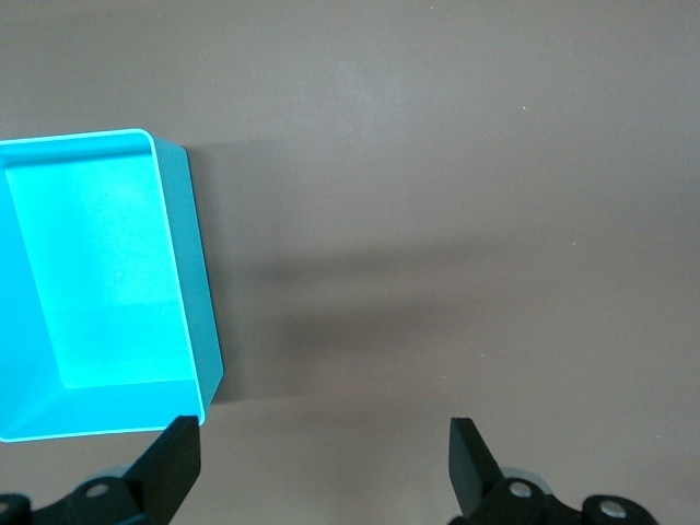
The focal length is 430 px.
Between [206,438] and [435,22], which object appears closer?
[435,22]

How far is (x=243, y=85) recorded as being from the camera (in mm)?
484

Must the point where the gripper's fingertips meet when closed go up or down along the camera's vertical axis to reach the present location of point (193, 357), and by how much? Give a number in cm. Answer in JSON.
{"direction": "down", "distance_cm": 3.4}

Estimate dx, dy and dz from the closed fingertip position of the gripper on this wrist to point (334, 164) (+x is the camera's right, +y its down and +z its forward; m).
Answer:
(-0.013, -0.184, 0.340)

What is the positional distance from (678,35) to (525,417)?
49.5cm

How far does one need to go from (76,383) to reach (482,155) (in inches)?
23.91

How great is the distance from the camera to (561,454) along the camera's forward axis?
23.43 inches

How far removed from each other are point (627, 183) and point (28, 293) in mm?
750

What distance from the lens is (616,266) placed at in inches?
20.94

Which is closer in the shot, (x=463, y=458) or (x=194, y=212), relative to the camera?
(x=463, y=458)

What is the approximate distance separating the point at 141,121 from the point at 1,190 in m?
0.19

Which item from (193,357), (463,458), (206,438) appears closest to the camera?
(463,458)

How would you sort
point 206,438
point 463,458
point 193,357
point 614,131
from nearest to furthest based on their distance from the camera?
point 463,458
point 193,357
point 614,131
point 206,438

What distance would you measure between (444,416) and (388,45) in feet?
1.56

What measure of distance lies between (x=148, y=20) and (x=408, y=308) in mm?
452

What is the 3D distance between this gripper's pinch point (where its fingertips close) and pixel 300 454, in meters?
0.48

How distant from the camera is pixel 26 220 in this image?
52.0 centimetres

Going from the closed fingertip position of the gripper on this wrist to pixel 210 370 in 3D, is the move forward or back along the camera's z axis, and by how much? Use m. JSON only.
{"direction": "forward", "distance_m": 0.346}

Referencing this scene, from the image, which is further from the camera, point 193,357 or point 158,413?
point 158,413

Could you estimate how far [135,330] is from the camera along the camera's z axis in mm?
552

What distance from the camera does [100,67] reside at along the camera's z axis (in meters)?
0.48

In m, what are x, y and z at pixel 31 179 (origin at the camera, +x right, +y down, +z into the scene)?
(-0.391, -0.106, 0.509)

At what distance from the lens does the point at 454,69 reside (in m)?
0.48

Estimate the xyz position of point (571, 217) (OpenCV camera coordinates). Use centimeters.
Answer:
(26.8, -6.2, 51.8)

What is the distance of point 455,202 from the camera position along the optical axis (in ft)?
1.69

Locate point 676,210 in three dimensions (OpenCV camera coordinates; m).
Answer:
(0.396, -0.070, 0.515)

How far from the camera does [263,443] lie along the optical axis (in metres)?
0.59
